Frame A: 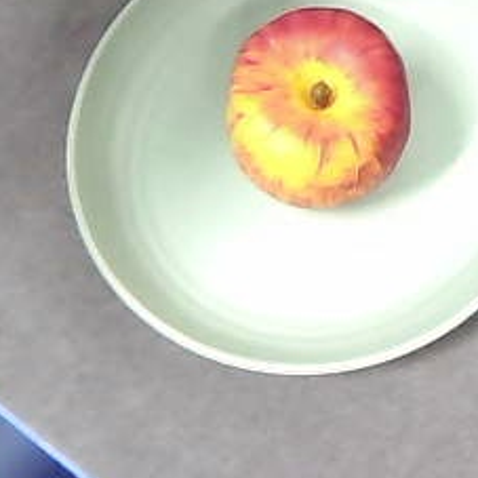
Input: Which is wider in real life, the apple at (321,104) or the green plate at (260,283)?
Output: The green plate.
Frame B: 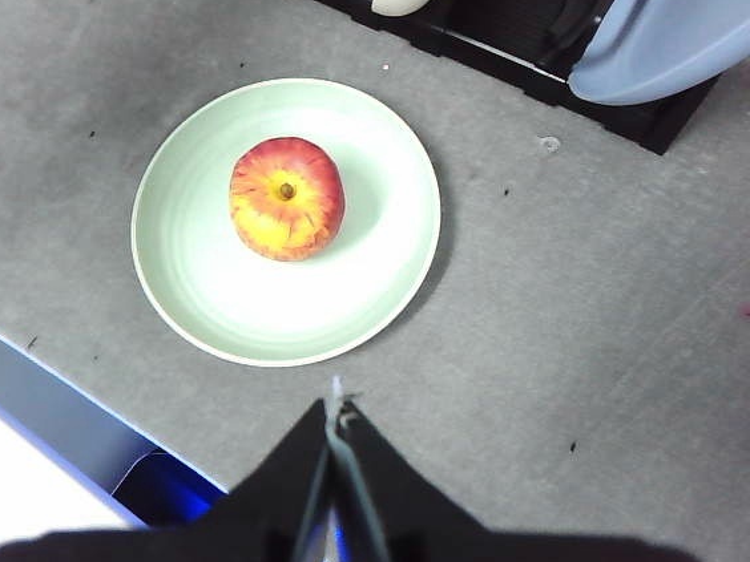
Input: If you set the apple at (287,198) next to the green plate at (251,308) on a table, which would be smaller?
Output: The apple.
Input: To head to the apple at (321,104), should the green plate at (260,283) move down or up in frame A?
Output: Up.
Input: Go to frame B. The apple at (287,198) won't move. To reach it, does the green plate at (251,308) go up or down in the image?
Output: Up.
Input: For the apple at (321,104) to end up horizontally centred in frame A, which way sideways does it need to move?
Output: Left.
